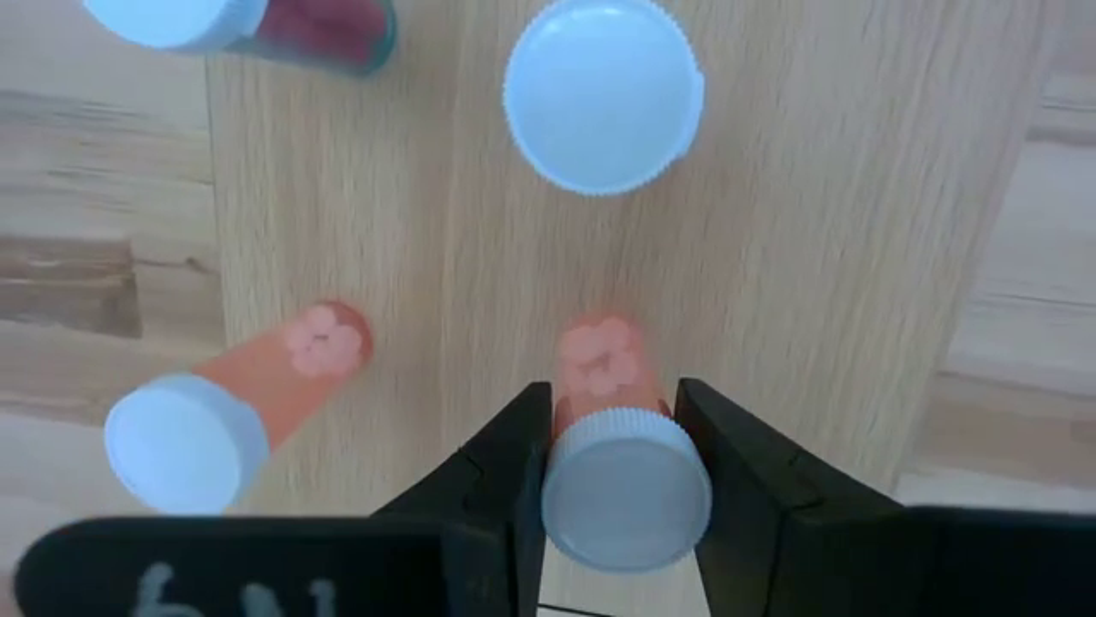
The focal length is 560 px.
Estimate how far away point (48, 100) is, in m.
0.192
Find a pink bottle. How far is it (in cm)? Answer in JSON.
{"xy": [612, 463], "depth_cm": 7.9}
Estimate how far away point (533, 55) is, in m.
0.073
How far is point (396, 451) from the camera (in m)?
0.174
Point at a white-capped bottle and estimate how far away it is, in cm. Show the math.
Location: (603, 91)
Edges: (504, 97), (704, 97)
Size in pixels = 704 − 504 = 200 px
True size ≈ 2.7 cm
Depth = focal length × true size / size in pixels = 560 × 2.7 / 200 = 7.6 cm
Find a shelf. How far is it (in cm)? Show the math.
Location: (822, 223)
Edges: (220, 263), (978, 232)
Size in pixels = √((978 − 220)² + (263 − 232)²) = 759 px
True size ≈ 20.3 cm
Depth = focal length × true size / size in pixels = 560 × 20.3 / 759 = 15.0 cm
